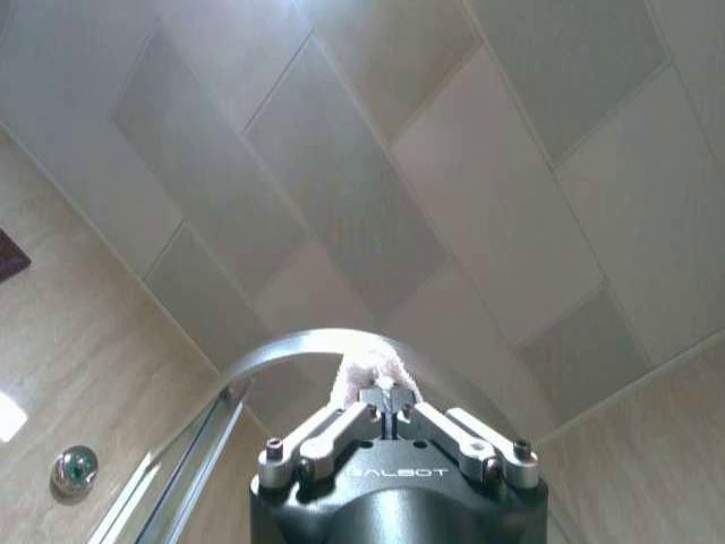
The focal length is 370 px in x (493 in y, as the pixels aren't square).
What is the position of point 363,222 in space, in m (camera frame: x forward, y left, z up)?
(0.961, 0.007, 0.110)

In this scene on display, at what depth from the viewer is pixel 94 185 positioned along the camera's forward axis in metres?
1.10

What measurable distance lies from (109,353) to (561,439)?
1.32 metres

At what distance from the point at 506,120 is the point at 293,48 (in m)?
0.50

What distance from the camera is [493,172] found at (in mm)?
871

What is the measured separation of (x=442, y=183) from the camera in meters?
0.90

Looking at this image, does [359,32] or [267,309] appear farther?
[267,309]

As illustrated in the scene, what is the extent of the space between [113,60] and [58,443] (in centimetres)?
72.3

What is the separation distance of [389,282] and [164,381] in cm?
69.8

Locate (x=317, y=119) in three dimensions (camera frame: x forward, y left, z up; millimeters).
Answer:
(892, 117, 290)

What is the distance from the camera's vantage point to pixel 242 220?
1.02m

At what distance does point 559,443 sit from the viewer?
1092mm

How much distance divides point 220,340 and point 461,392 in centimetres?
79.5

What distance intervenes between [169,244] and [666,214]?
1306 mm

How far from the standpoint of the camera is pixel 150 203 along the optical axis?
1.06 meters

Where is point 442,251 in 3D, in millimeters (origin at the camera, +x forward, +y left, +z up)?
(955, -199, 54)

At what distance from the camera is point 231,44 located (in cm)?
87.1

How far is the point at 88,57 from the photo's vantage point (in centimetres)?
97.0

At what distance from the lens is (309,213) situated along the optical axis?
0.98 m
